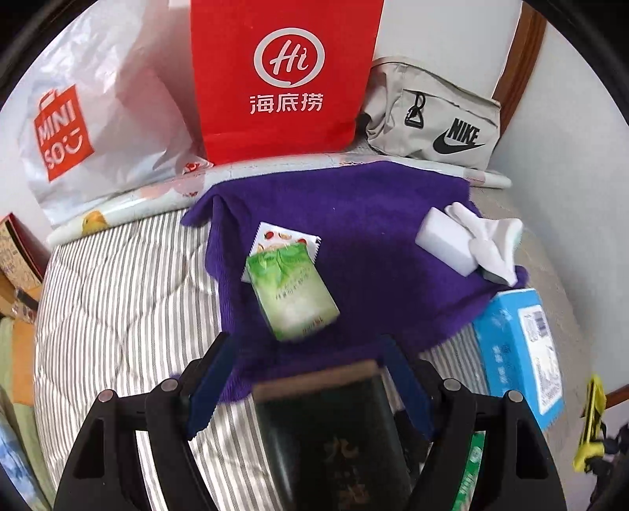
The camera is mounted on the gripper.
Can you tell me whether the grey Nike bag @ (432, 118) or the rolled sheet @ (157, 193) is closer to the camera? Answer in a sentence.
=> Between the grey Nike bag @ (432, 118) and the rolled sheet @ (157, 193), the one more in the foreground is the rolled sheet.
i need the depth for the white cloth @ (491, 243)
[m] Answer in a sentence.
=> The distance between the lens and the white cloth @ (491, 243) is 0.211 metres.
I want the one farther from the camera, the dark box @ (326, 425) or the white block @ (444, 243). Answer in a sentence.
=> For the dark box @ (326, 425) versus the white block @ (444, 243), the deeper object is the white block.
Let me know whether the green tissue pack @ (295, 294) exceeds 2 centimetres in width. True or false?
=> true
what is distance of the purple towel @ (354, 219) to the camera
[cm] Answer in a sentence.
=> Looking through the camera, the purple towel @ (354, 219) is about 27.3 centimetres away.
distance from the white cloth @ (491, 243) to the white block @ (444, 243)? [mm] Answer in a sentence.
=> Measured point to point, the white cloth @ (491, 243) and the white block @ (444, 243) are 58 millimetres apart.
